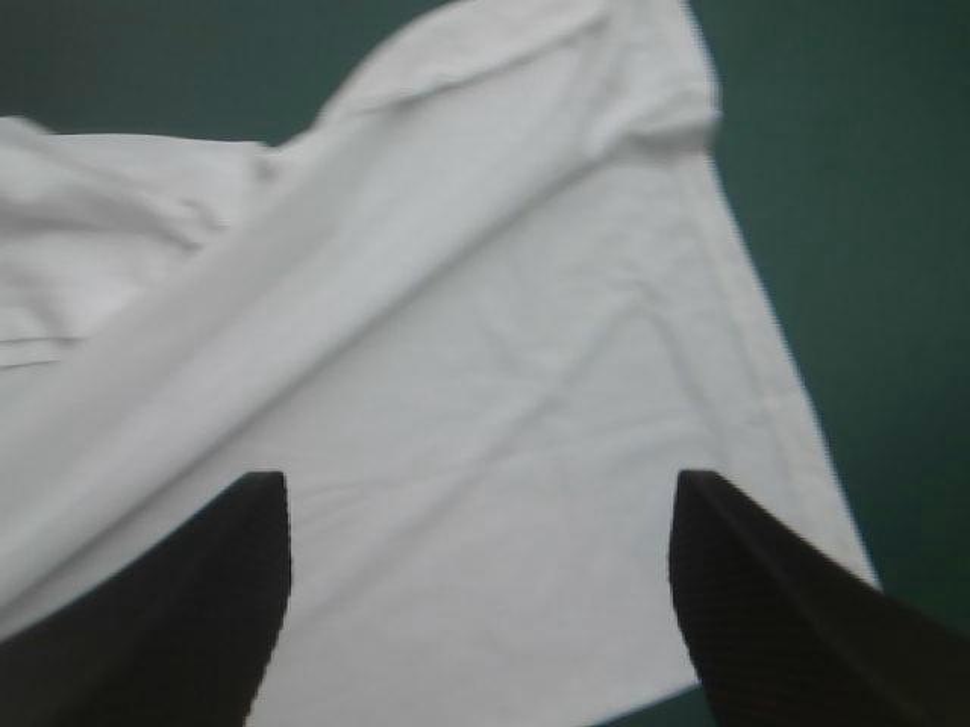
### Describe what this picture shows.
A wrinkled, partly folded white cloth lies on a dark green surface, with two dark gripper fingers at the bottom left and right.

### tcp to the point at (x=499, y=333) along the approach axis, how far
Give it in meters. Use a full sentence.
To be level with the point at (x=499, y=333), the gripper must still advance 0.270 meters.

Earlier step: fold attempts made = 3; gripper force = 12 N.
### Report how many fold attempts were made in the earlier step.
3 fold attempts were made.

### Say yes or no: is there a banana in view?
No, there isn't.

### The gripper must shift which way to line up with the point at (x=499, y=333), left or right? Use a full sentence.
In this image, the point at (x=499, y=333) sits on the gripper's right.

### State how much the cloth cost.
Can't tell from the photo.

